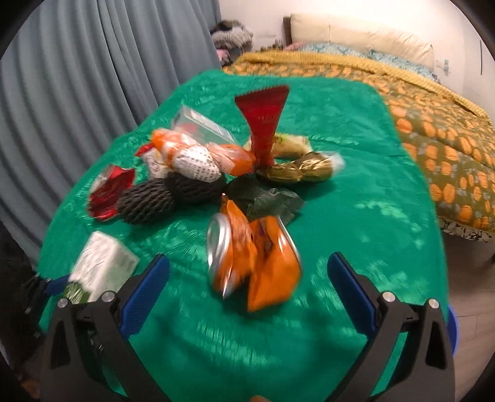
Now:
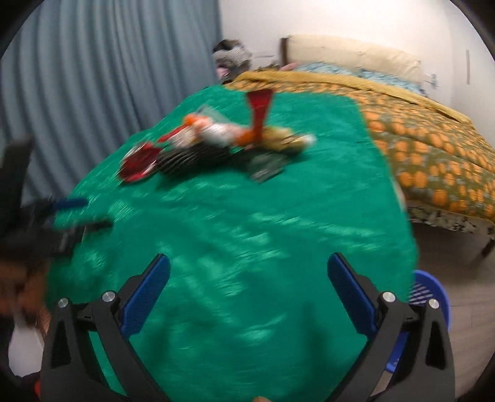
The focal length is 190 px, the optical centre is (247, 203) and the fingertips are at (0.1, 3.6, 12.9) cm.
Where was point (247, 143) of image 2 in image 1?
[248, 173]
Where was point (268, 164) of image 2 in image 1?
[279, 207]
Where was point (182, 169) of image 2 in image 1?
[154, 215]
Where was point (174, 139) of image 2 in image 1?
[150, 159]
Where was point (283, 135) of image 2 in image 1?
[297, 148]
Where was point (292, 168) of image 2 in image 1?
[314, 208]
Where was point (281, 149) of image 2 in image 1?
[297, 178]
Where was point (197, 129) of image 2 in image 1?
[172, 156]
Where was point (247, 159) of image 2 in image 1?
[250, 199]
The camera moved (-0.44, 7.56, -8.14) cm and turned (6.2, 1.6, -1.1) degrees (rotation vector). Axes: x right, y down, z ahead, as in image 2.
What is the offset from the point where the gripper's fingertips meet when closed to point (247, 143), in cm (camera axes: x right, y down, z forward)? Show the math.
Match in image 1: (248, 173)
Lens distortion: small
With the camera's turn undone = (248, 173) rotated by (-6.2, -1.6, 1.1) degrees = (243, 194)
Disparity in y = 194 - 143 = 51 px
Pixels from centre = 194 - 203 = -9 px
Depth = (focal length * move down - pixels from centre * move ahead) / disparity = (190 * 7.56 - (-9) * (-8.14)) / 51 = (1436.4 - 73.26) / 51 = 1363.14 / 51 = 26.7 cm
Right of the camera ~ 0.0 cm
Down from the camera ~ -8.6 cm
From the fingertips = (right, down, depth) - fingertips = (0.0, -8.6, 26.7) - (0.1, 3.6, 12.9) = (-0.1, -12.2, 13.8) cm
Would closing now pinch that exact spot? no
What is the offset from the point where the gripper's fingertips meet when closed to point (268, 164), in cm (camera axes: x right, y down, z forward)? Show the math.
Match in image 1: (279, 207)
Lens distortion: small
With the camera's turn undone = (279, 207) rotated by (-6.2, -1.6, 1.1) degrees = (274, 228)
Disparity in y = 228 - 164 = 64 px
Pixels from centre = 228 - 203 = 25 px
Depth = (focal length * move down - pixels from centre * move ahead) / disparity = (190 * 7.56 - 25 * (-8.14)) / 64 = (1436.4 - (-203.5)) / 64 = 1639.9 / 64 = 25.6 cm
Right of the camera = (x - centre x) * depth / focal length = (268 - 247) * 25.6 / 190 = 2.8 cm
Down from the camera = (y - centre y) * depth / focal length = (164 - 203) * 25.6 / 190 = -5.3 cm
From the fingertips = (right, down, depth) - fingertips = (2.8, -5.3, 25.6) - (0.1, 3.6, 12.9) = (2.7, -8.9, 12.7) cm
Would closing now pinch that exact spot? no
